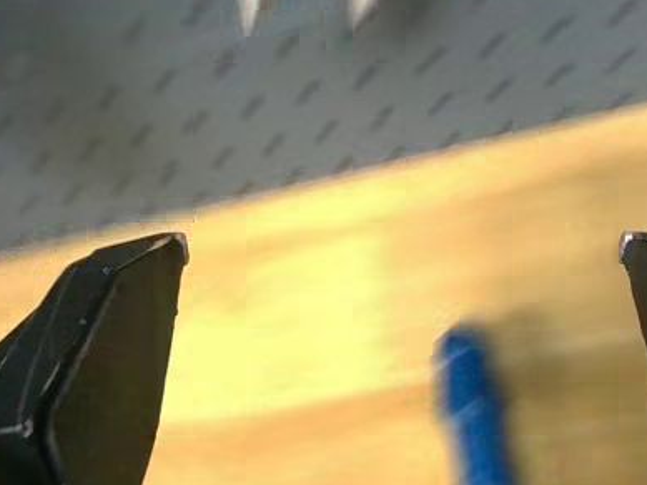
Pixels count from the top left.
Operator: Please report the distance between the lens and the point at (646, 166). Report lengths in mm. Roughly is fine.
Robot: 256 mm
Operator: Which object has the greater depth, the point at (117, 205) or the point at (308, 60)?
Robot: The point at (117, 205)
Operator: camera to the point at (383, 166) distance pls
Report lengths in mm. Roughly is fine.
Robot: 302 mm
Operator: Where along the depth axis is the point at (489, 27), counting from the camera? Report lengths in mm. Roughly is fine.
Robot: 236 mm
Operator: Guess how far the point at (474, 153) is from the lens. Report lengths in mm. Roughly is fine.
Robot: 289 mm
